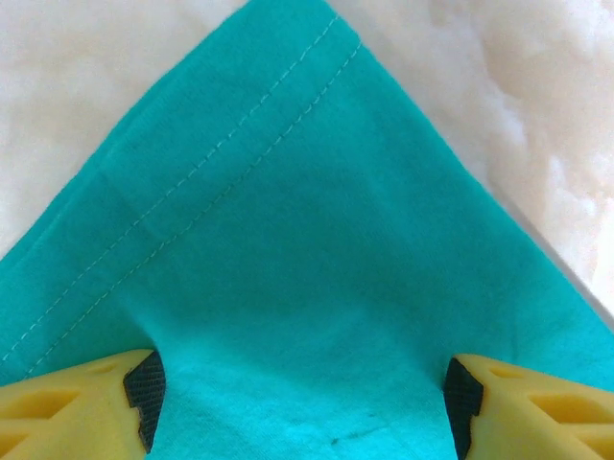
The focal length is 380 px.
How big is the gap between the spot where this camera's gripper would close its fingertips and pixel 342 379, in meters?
0.012

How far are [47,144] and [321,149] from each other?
0.059m

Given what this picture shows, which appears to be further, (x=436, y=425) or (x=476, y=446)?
(x=436, y=425)

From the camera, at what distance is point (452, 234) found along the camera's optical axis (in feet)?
0.303

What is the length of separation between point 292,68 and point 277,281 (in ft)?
0.157

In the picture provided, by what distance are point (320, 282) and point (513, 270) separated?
1.98 inches

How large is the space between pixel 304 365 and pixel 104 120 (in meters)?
0.074

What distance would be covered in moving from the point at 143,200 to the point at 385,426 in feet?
0.287

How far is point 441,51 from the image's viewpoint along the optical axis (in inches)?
3.33

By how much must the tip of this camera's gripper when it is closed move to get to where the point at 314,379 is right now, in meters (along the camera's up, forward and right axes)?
(-0.004, 0.004, 0.003)

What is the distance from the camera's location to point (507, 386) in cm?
7.2

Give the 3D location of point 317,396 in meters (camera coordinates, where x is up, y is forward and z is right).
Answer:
(-0.043, 0.100, 0.004)

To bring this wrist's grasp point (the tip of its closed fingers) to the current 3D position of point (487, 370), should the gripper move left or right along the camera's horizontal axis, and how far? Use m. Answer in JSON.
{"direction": "right", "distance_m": 0.039}

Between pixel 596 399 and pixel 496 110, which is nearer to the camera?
pixel 596 399

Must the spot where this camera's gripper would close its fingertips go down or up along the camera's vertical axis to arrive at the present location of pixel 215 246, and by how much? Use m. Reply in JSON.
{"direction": "up", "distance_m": 0.031}

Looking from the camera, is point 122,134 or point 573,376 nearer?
point 122,134

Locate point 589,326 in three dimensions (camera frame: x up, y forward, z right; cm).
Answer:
(-2.6, 10.3, 7.9)

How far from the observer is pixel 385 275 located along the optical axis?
93 mm

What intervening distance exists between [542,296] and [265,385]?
0.252ft

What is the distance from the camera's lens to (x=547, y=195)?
0.319 feet

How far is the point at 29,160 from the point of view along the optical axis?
0.080m

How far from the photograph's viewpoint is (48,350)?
0.086 metres

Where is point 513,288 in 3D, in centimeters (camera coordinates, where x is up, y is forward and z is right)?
(-1.5, 9.8, 5.5)

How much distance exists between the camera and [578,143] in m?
0.094

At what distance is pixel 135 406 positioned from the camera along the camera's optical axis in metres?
0.081
